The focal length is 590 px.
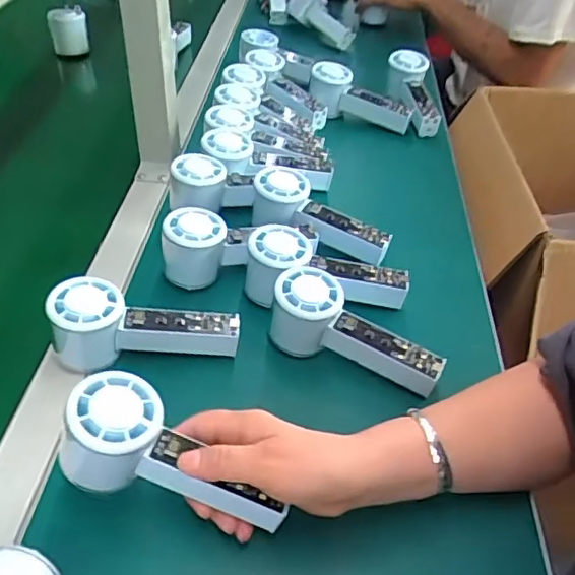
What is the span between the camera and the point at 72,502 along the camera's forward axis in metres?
0.382

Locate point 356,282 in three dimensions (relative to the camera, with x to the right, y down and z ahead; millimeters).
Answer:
(64, -4, 552)

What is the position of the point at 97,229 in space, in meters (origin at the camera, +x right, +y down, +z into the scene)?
(-0.246, -0.076, 0.761)

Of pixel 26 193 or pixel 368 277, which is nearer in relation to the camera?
pixel 368 277

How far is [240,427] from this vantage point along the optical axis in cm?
38.5

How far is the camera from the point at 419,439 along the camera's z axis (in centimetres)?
39.6

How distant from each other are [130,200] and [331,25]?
68.0 centimetres

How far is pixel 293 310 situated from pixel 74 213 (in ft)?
1.331

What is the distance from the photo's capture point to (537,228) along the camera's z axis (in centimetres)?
102.1

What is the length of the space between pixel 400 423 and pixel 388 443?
2.5 cm

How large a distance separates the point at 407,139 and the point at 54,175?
0.479 meters

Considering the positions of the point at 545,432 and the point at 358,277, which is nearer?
the point at 545,432

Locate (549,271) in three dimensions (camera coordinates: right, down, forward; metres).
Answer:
(0.278, -0.017, 0.625)

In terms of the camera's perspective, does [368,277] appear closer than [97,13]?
Yes

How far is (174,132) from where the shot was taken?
734 millimetres

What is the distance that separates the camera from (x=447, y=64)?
1.337 metres

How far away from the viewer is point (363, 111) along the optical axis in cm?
85.5

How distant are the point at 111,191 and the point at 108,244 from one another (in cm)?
13.7

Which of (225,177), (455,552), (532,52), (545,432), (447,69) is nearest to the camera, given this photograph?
(455,552)

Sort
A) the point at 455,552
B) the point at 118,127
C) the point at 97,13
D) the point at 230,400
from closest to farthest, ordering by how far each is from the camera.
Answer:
the point at 455,552
the point at 230,400
the point at 118,127
the point at 97,13

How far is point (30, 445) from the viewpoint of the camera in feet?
1.441

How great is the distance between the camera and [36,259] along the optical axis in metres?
0.781

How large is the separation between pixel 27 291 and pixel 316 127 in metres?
0.452
